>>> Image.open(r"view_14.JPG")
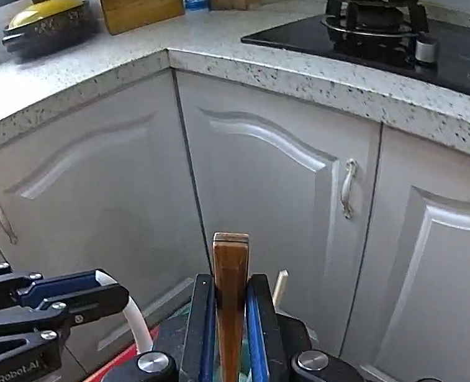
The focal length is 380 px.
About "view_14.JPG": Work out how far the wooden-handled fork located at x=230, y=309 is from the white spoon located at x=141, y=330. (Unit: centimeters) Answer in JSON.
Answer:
{"result_cm": 13.2}
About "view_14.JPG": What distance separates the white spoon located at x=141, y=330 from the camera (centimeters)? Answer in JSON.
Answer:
{"result_cm": 22.8}
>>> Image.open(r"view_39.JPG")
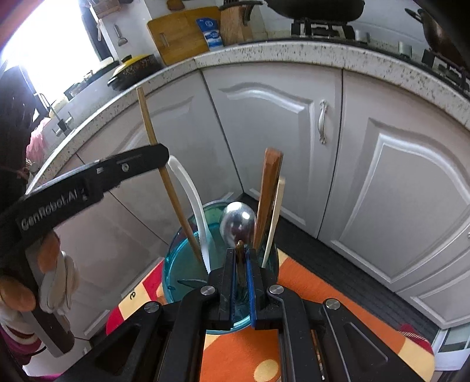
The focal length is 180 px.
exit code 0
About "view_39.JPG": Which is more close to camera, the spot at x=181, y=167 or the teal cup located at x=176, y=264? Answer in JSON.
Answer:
{"result": "spot at x=181, y=167"}
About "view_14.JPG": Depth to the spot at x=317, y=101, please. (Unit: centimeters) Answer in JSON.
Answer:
{"result_cm": 51.7}
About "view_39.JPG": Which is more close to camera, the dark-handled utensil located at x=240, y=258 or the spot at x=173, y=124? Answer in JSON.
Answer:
{"result": "dark-handled utensil located at x=240, y=258"}
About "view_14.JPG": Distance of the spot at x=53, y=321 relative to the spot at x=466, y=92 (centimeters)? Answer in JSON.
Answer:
{"result_cm": 50.6}
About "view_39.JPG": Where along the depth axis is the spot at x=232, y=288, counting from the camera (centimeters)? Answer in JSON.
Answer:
{"result_cm": 8.4}
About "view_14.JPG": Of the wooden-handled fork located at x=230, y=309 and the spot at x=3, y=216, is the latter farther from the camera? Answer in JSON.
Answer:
{"result": true}
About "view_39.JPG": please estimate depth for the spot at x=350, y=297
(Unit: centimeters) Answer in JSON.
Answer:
{"result_cm": 56.0}
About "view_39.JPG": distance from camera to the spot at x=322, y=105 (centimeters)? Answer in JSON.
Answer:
{"result_cm": 29.5}
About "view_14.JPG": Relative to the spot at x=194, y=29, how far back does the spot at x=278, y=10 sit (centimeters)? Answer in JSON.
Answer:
{"result_cm": 12.5}
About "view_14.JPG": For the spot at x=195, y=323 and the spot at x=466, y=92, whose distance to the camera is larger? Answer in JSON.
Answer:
{"result": "spot at x=466, y=92"}
